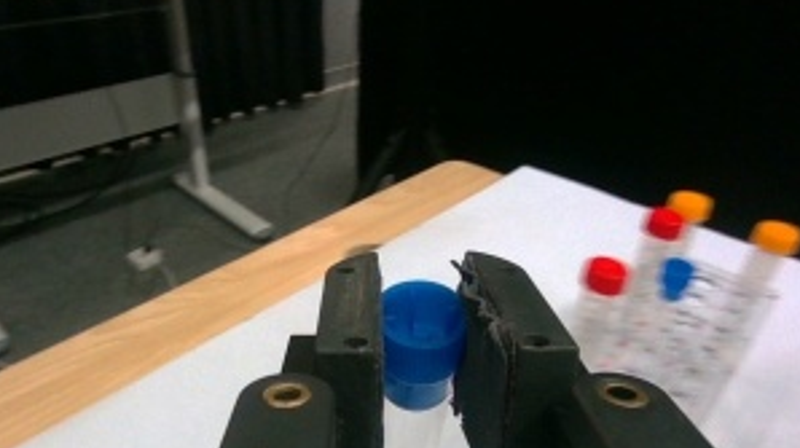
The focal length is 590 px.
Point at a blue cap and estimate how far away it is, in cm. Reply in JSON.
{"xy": [422, 307], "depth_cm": 10.5}
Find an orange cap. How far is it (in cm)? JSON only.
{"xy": [777, 237], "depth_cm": 32.6}
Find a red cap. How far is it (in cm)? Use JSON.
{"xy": [605, 277], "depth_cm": 27.7}
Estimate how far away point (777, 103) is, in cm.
85.9
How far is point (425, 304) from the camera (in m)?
0.105
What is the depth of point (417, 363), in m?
0.096
